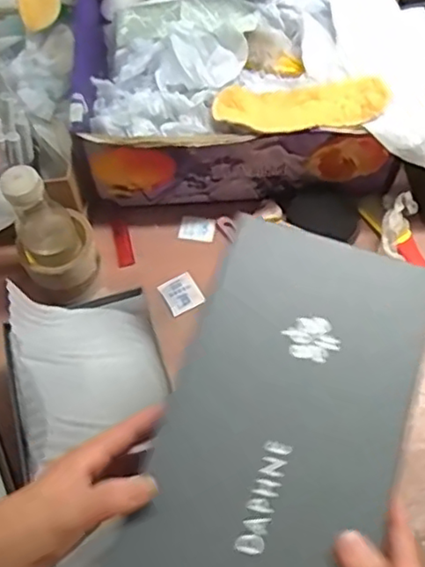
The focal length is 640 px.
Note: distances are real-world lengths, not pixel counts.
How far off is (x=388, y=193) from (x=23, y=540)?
0.64 meters

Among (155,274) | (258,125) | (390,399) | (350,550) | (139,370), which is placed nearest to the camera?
(350,550)

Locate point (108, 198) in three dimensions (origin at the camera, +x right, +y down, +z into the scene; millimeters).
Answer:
(-131, -108, 816)

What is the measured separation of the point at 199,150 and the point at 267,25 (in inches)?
7.57

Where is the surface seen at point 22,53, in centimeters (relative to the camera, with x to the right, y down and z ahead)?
(-24.8, -30.2, 85.7)

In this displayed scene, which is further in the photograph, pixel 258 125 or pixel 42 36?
pixel 42 36

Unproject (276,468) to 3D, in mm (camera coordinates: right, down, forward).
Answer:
(42, 121, 408)

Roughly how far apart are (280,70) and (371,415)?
1.662 ft

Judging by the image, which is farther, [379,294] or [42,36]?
[42,36]

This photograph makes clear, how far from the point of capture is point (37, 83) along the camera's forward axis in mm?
821

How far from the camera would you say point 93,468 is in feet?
1.40

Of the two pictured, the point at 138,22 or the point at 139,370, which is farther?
the point at 138,22

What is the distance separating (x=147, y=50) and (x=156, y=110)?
0.353 ft

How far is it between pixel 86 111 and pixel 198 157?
0.453ft

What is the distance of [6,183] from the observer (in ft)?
2.12

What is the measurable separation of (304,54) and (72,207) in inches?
13.37

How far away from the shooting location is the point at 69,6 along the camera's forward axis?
34.51 inches

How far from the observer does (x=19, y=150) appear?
726 millimetres

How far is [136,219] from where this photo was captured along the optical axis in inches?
33.18

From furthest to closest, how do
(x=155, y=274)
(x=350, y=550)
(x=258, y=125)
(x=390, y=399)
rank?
(x=155, y=274) > (x=258, y=125) > (x=390, y=399) > (x=350, y=550)

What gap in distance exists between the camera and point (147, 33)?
802mm

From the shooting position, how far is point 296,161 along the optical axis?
77.8cm

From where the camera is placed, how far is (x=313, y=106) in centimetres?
74.1
